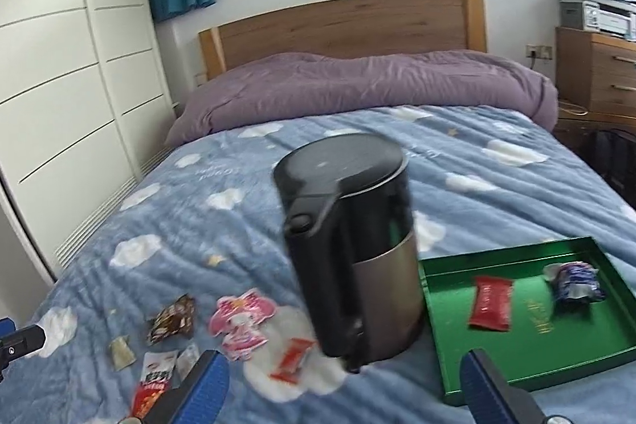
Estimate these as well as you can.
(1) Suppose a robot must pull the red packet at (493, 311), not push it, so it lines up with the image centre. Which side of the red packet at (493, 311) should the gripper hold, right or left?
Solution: left
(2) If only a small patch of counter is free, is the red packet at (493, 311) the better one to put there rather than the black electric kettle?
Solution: yes
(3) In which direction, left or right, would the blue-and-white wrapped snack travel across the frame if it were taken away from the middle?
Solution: right
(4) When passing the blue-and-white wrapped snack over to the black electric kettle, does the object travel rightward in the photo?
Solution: no
